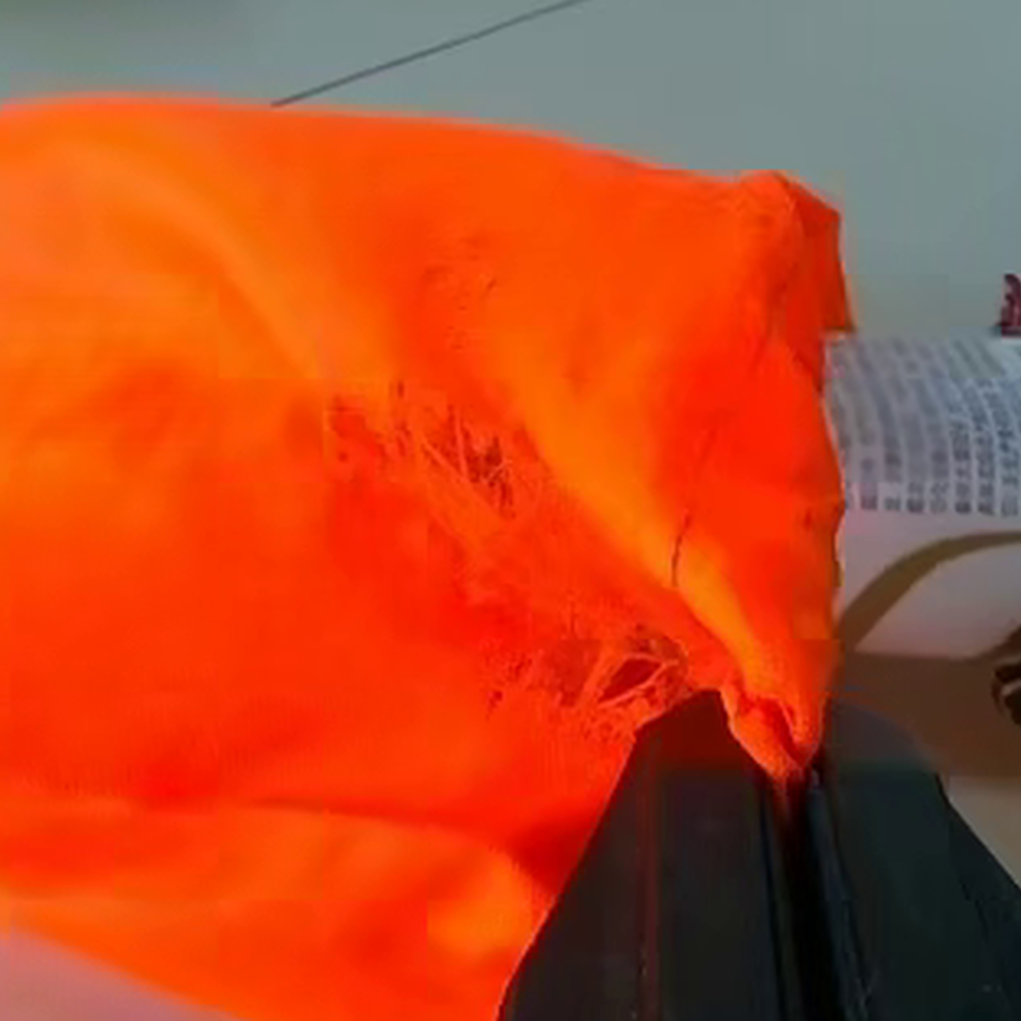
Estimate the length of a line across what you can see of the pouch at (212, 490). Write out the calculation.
True size ~ 8.9 cm
Edge pixels: (172, 996), (243, 105)
Size in the image = sqrt((243 - 172)**2 + (996 - 105)**2) = 894 px
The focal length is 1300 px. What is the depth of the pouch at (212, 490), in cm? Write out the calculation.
Depth = focal length * true size / size in the image = 1300 * 8.9 / 894 = 12.9 cm
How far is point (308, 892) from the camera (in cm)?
11.8
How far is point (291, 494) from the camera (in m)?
0.117
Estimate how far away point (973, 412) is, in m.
0.134
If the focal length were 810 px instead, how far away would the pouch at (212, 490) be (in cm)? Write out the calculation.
Depth = focal length * true size / size in the image = 810 * 8.9 / 894 = 8.1 cm
